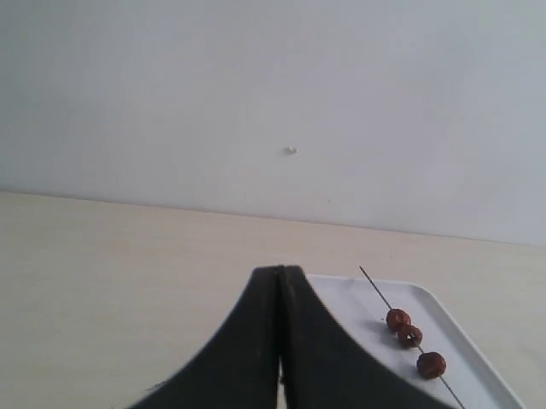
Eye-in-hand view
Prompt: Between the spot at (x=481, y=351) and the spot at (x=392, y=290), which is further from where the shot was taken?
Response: spot at (x=392, y=290)

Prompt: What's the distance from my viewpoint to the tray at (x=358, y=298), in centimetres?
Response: 54.3

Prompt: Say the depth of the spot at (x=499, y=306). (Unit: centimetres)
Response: 59.4

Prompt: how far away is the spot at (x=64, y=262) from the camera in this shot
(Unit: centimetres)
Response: 50.5

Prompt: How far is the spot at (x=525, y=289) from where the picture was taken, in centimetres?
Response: 65.4

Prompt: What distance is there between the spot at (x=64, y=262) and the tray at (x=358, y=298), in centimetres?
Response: 36.5

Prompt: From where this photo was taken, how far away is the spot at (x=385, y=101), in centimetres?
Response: 67.8

